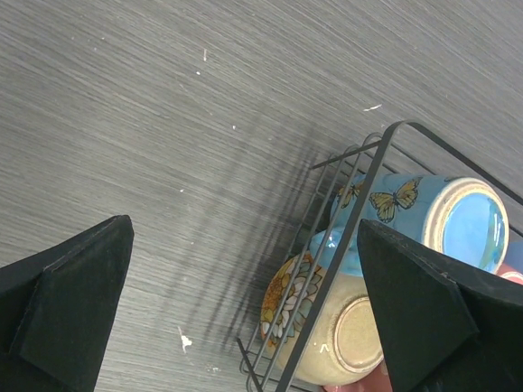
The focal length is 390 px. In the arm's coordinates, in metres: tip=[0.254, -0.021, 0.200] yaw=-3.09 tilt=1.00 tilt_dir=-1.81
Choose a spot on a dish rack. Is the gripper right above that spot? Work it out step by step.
Dish rack: pixel (251, 365)
Where the gripper would land: (152, 211)
Gap right in the picture ≈ 0.079 m
Gap up in the picture ≈ -0.127 m
Picture right, in the arm's axes = (cos(yaw), sin(yaw)) = (cos(-3.09), sin(-3.09)) = (-0.999, -0.052)
Picture up, in the arm's axes = (-sin(yaw), cos(yaw)) = (0.052, -0.999)
Move = gap right * picture right + gap up * picture up = 0.079 * (-0.999, -0.052) + (-0.127) * (0.052, -0.999) = (-0.086, 0.123) m
New position = tip + move = (0.254, -0.021) + (-0.086, 0.123) = (0.168, 0.102) m
Distance to move = sqrt((-0.086)^2 + 0.123^2) = 0.150 m
Lined up (within 0.02 m)? 0.150 >= 0.02, so no
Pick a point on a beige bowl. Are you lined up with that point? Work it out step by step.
Beige bowl: pixel (344, 350)
Where the gripper would land: (152, 211)
Gap right in the picture ≈ 0.128 m
Gap up in the picture ≈ -0.103 m
Picture right, in the arm's axes = (cos(yaw), sin(yaw)) = (cos(-3.09), sin(-3.09)) = (-0.999, -0.052)
Picture up, in the arm's axes = (-sin(yaw), cos(yaw)) = (0.052, -0.999)
Move = gap right * picture right + gap up * picture up = 0.128 * (-0.999, -0.052) + (-0.103) * (0.052, -0.999) = (-0.133, 0.096) m
New position = tip + move = (0.254, -0.021) + (-0.133, 0.096) = (0.121, 0.075) m
Distance to move = sqrt((-0.133)^2 + 0.096^2) = 0.164 m
Lined up (within 0.02 m)? 0.164 >= 0.02, so no
